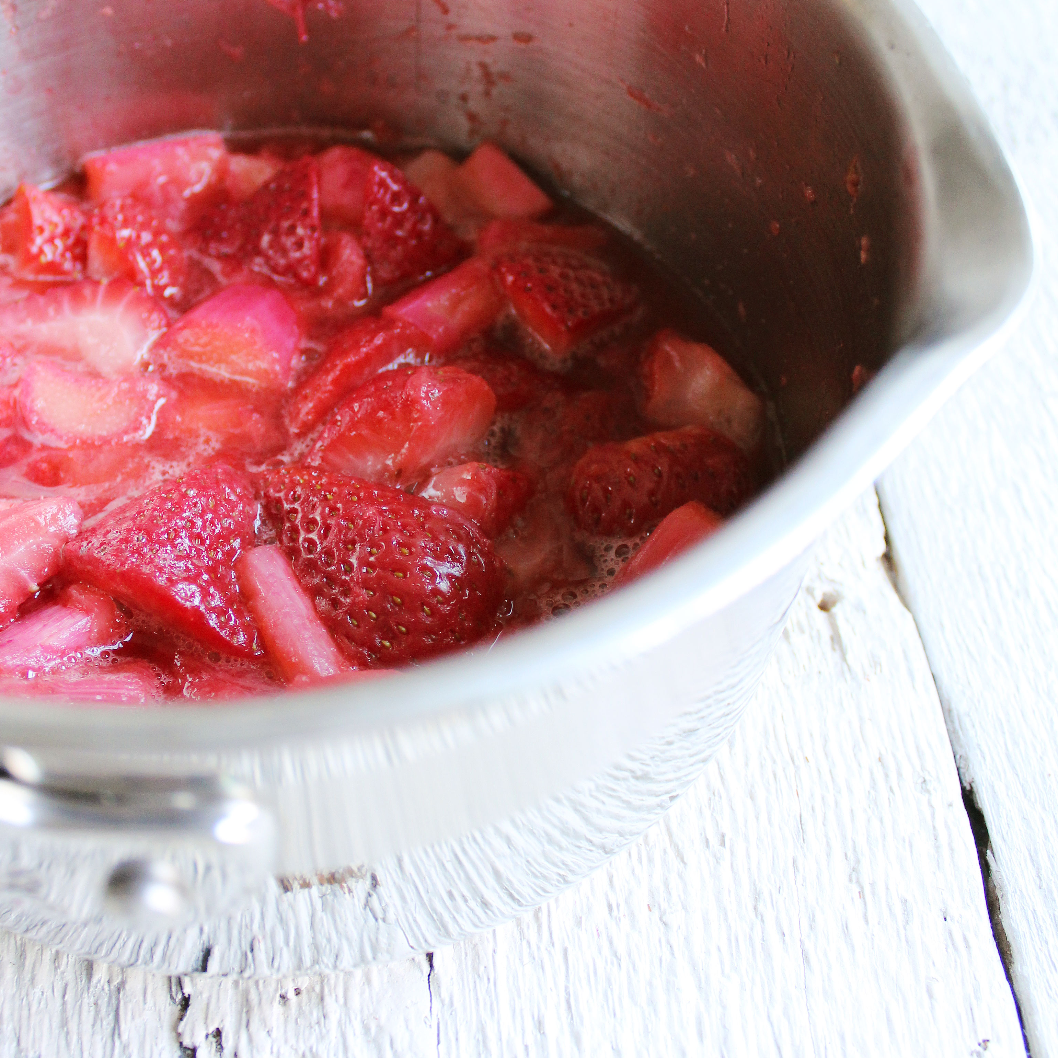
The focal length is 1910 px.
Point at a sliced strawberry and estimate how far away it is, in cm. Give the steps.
Pixel: (382, 563)
Opposite edges: (263, 487), (487, 629)
Size in pixels = √((487 − 263)² + (629 − 487)²) = 265 px
Actual size ≈ 3.2 cm
Depth = focal length × actual size ÷ size in pixels = 1910 × 3.2 ÷ 265 = 23.1 cm
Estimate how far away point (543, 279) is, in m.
0.271
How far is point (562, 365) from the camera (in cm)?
27.0
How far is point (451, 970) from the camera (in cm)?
21.5
